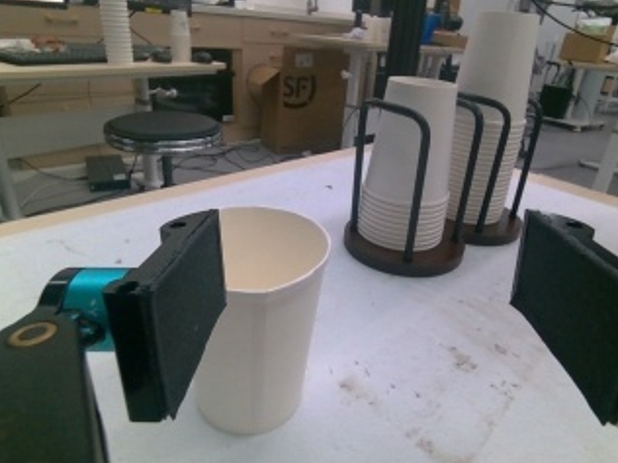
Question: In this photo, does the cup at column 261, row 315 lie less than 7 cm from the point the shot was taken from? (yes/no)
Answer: no

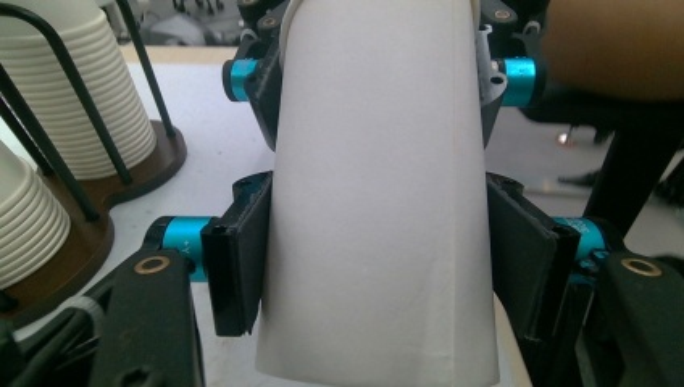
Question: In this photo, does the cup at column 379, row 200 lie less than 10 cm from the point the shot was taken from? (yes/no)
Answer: yes

